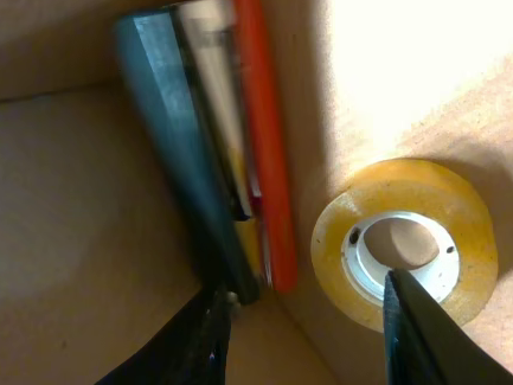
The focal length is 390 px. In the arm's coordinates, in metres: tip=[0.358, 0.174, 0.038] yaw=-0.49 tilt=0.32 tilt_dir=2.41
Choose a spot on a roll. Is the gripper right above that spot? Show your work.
Roll: pixel (409, 206)
Going straight down, the gripper lands at: (326, 243)
Offset right in the picture: about 0.024 m
Offset up in the picture: about 0.017 m
Picture right, in the arm's axes = (cos(yaw), sin(yaw)) = (cos(-0.49), sin(-0.49)) = (0.882, -0.471)
Picture up, in the arm's axes = (-sin(yaw), cos(yaw)) = (0.471, 0.882)
Move = offset right * picture right + offset up * picture up = 0.024 * (0.882, -0.471) + 0.017 * (0.471, 0.882) = (0.029, 0.004) m
New position = tip + move = (0.358, 0.174) + (0.029, 0.004) = (0.387, 0.178) m
Length of the move = sqrt(0.029^2 + 0.004^2) = 0.029 m
Lined up (within 0.02 m)? 0.029 >= 0.02, so no
